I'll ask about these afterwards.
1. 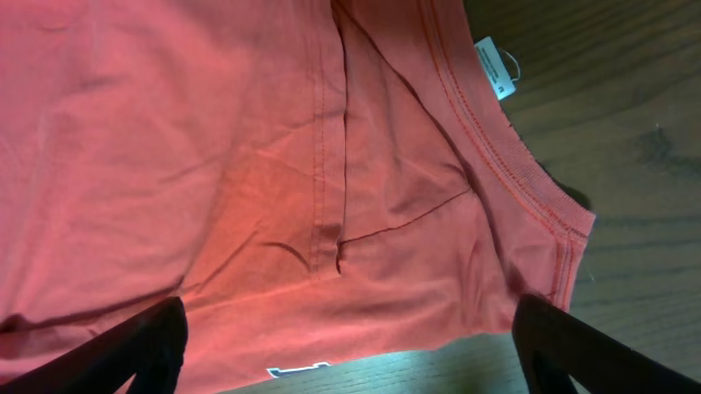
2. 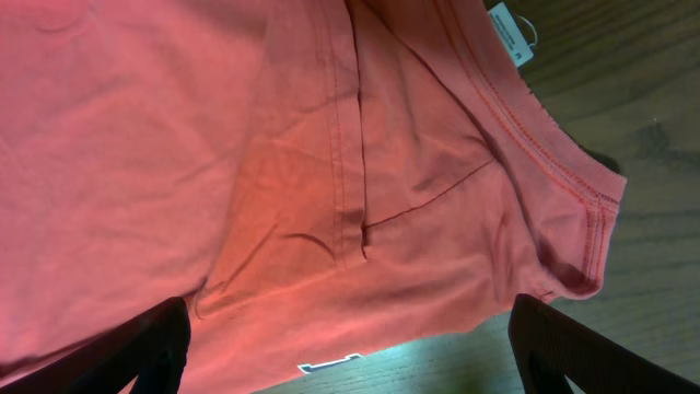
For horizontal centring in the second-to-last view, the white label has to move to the left.
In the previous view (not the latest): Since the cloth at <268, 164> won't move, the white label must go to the left in the image to meet it.
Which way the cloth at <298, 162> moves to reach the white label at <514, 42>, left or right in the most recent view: right.
